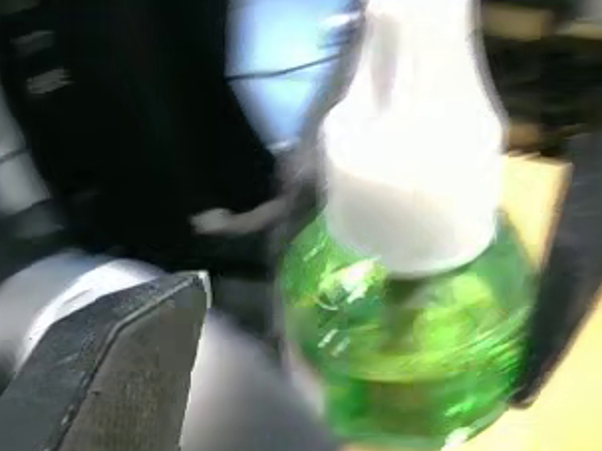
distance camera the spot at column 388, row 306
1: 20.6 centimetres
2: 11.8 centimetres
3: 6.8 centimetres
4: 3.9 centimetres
2
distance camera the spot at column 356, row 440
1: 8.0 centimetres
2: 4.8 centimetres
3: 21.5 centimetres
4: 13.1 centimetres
4
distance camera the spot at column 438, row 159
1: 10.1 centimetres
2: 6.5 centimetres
1
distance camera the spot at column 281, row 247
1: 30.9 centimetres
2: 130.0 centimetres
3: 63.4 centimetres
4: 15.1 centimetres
4
